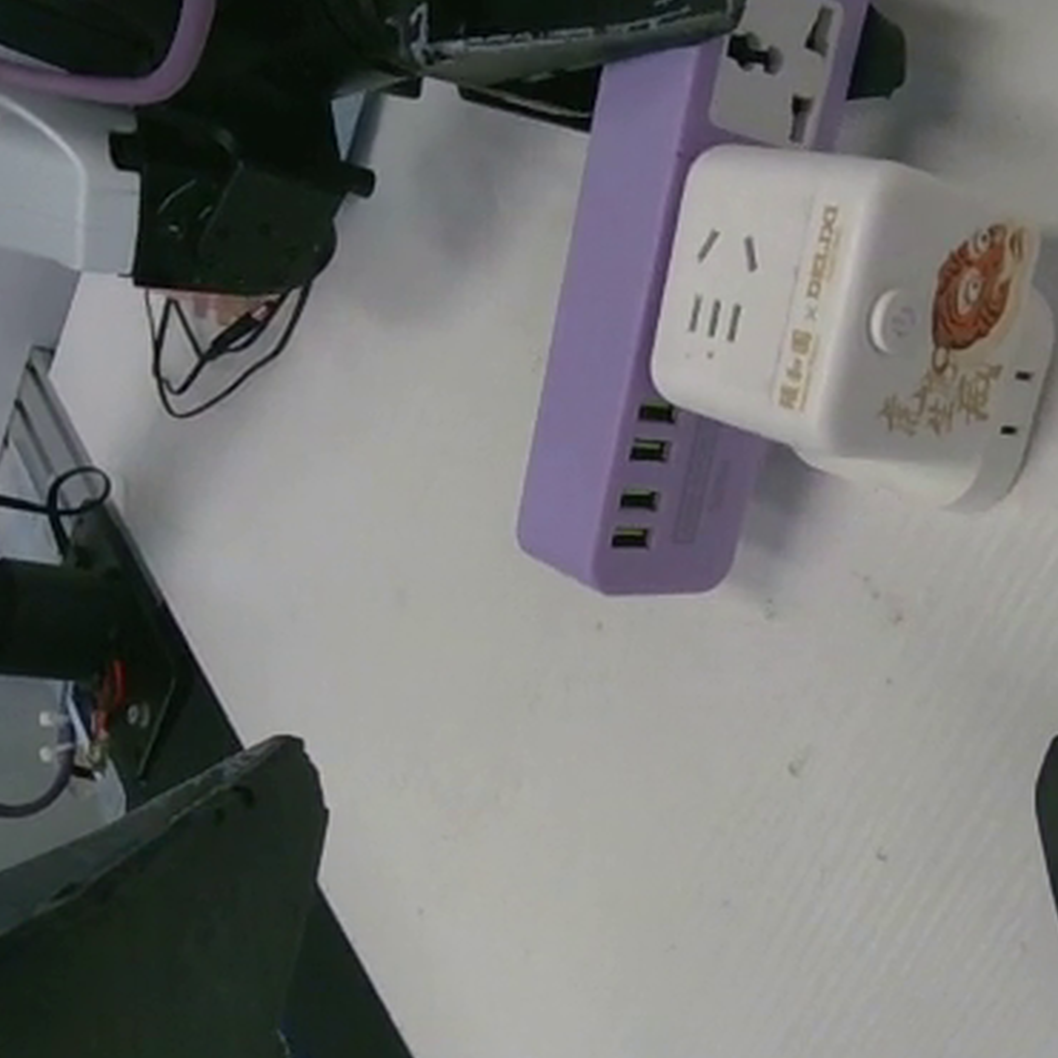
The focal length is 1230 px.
1. Checking: how far is the plug at (862, 333) from my camera right now (inches)?
9.0 inches
2. Width of the plug at (862, 333) please. (Unit: inches)
2.2 inches
3. Compute the real length of the plug at (862, 333). (Unit: inches)
3.5 inches
